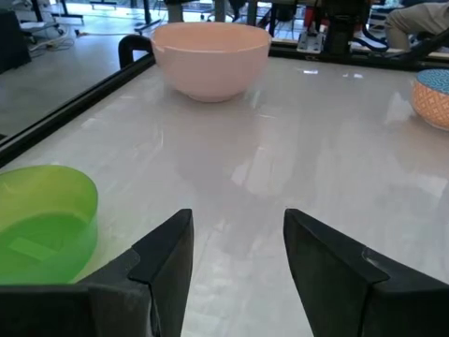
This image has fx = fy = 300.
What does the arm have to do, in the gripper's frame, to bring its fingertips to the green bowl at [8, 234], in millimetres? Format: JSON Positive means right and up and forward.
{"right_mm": -186, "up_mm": -85, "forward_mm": 129}
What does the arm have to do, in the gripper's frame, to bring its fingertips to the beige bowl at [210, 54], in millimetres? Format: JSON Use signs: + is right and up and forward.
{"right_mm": -11, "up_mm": 64, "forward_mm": 338}
